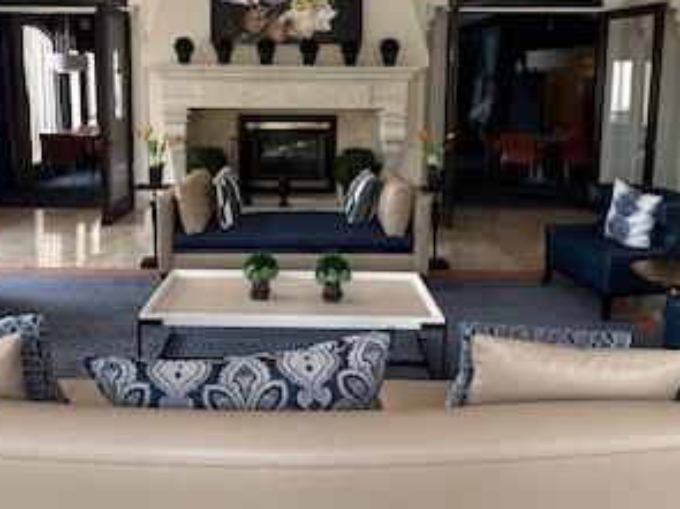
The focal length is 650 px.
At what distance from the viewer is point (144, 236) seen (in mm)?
6076

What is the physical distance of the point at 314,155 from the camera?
6611mm

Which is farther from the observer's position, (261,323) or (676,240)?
(676,240)

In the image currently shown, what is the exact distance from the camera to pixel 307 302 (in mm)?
3443

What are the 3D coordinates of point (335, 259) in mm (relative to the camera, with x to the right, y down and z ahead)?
(-35, 6, 3539)

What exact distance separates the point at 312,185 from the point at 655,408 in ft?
17.7

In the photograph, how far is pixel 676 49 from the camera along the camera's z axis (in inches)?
258

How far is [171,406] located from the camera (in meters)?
1.63

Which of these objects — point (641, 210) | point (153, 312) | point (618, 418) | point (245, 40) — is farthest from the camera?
point (245, 40)

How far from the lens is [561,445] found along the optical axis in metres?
1.37

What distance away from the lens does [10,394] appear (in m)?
1.57

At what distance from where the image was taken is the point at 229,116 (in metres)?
6.42

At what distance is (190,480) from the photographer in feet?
4.41

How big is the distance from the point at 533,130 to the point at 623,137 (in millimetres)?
1539

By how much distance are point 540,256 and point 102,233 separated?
403cm

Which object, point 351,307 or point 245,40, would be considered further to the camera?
point 245,40

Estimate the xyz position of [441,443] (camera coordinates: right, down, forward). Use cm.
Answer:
(19, 36, 136)

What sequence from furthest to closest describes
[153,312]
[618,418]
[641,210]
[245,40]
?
[245,40] > [641,210] > [153,312] > [618,418]

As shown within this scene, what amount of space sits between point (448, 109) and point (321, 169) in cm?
141

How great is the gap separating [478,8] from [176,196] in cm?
459

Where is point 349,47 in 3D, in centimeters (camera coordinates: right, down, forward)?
(8, -197, 596)

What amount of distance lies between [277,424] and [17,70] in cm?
795

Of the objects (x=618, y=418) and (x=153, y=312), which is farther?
(x=153, y=312)
